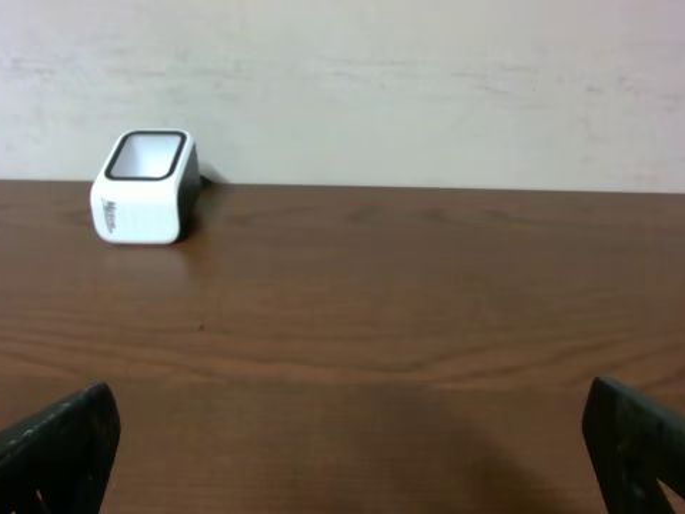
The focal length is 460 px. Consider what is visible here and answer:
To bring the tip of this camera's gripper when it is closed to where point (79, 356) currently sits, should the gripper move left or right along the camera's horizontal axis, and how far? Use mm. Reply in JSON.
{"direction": "left", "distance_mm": 193}

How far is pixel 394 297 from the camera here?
399mm

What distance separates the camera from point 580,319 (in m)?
0.374

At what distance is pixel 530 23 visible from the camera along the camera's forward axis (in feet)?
1.620

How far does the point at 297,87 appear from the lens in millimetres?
537

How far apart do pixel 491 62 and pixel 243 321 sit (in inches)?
15.46

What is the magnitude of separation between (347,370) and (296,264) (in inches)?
5.76

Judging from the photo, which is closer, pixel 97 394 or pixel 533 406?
pixel 97 394

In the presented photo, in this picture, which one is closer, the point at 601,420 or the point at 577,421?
the point at 601,420

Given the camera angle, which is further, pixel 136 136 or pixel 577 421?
pixel 136 136

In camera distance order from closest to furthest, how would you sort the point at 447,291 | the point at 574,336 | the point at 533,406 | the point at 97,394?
1. the point at 97,394
2. the point at 533,406
3. the point at 574,336
4. the point at 447,291

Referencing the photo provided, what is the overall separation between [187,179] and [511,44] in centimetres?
38.2

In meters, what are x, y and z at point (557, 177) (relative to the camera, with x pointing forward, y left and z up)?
(0.585, -0.273, 0.101)

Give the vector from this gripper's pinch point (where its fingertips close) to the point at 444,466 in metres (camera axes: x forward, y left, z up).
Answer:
(0.169, -0.058, -0.085)

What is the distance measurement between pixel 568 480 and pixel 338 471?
0.128 m

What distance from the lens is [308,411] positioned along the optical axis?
29.6 cm

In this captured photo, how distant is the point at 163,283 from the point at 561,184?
0.488 metres

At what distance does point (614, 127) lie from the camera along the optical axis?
21.60 inches

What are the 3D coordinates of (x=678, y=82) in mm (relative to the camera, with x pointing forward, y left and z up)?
(519, -383, 199)

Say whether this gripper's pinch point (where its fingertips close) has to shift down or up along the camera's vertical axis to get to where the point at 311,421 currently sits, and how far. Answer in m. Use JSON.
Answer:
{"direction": "down", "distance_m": 0.069}

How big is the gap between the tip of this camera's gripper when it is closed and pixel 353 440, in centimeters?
19.8

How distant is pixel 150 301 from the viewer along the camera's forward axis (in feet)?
1.291

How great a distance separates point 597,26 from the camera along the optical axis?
49.3 cm

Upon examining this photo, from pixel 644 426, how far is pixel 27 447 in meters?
0.100

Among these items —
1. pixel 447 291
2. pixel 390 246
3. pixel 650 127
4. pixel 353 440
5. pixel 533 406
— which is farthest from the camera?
pixel 650 127

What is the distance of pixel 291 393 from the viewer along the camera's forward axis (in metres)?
0.309

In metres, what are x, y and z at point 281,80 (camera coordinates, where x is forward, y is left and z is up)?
(0.533, 0.070, 0.204)
